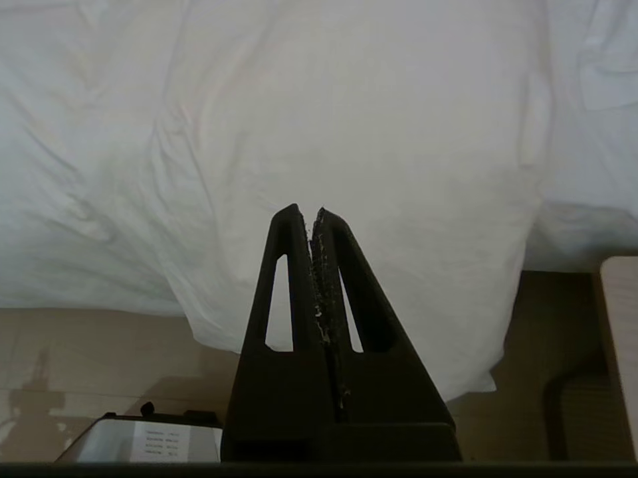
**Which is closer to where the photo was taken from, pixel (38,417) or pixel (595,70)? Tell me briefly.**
Closer: pixel (595,70)

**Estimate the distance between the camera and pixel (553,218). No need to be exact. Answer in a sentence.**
That's 475mm.

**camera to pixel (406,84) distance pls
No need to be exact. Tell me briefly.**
399mm, roughly.

